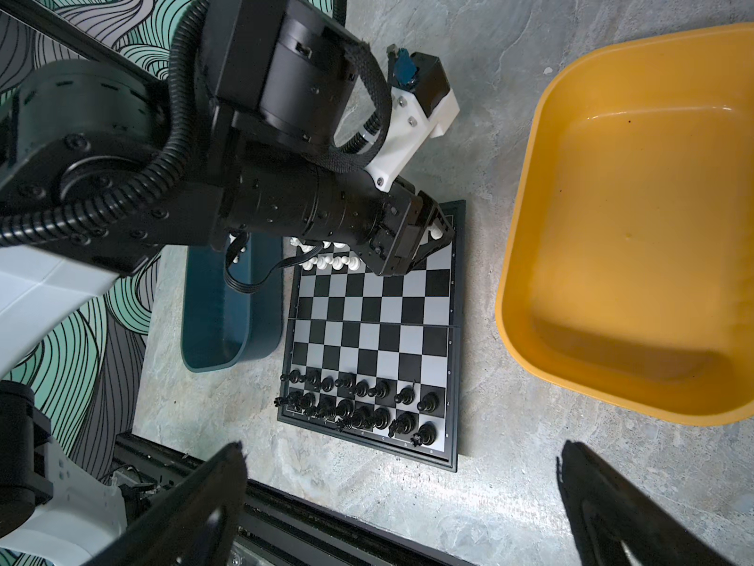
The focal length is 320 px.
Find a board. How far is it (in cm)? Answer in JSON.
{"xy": [374, 328], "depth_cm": 36.3}
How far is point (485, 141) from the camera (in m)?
0.358
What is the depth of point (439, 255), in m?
0.339
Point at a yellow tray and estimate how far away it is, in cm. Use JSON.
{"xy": [651, 303], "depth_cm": 25.7}
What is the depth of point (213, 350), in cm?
50.1
